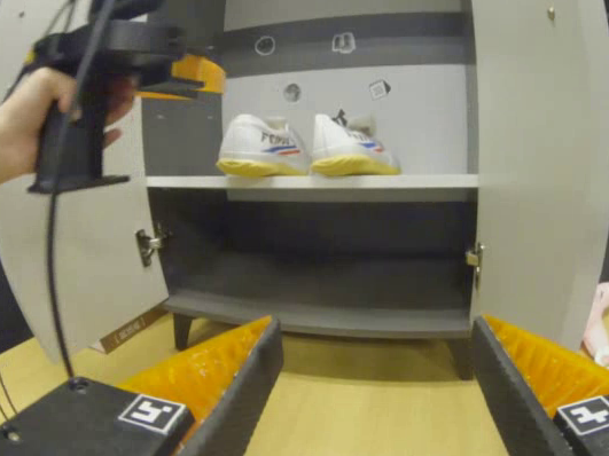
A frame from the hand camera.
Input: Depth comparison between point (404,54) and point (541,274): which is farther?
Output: point (404,54)
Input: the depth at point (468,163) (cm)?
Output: 57.7 centimetres
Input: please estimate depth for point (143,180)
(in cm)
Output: 49.3 centimetres
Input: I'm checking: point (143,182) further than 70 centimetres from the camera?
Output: no
